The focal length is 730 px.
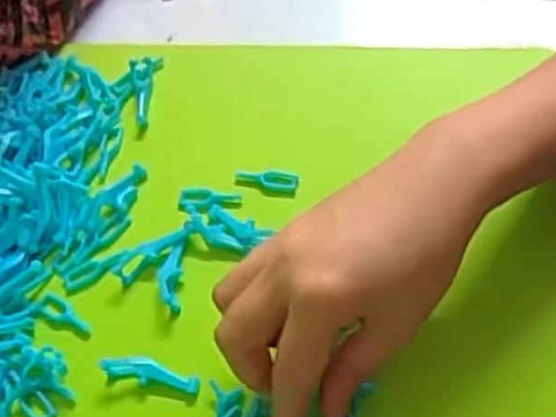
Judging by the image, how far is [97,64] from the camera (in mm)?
517

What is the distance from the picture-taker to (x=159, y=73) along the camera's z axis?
0.50m

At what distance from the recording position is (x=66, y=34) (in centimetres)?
54.3

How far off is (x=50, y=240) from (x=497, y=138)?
262 mm

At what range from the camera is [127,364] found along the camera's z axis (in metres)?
0.38

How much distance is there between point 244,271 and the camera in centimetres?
33.7

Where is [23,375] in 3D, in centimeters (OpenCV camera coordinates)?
(-12.8, 8.7, 40.1)

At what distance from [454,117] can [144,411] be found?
8.41 inches

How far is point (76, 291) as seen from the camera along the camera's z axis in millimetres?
427

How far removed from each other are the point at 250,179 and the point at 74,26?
19.5cm

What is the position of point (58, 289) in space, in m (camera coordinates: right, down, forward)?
(-0.119, 0.046, 0.431)

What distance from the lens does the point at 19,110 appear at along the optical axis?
0.49 meters

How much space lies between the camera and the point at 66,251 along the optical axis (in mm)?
441

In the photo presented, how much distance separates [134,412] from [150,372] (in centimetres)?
2.1

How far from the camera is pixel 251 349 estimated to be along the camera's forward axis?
0.32 m

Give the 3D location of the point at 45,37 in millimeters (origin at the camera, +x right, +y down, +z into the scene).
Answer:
(-148, -112, 519)
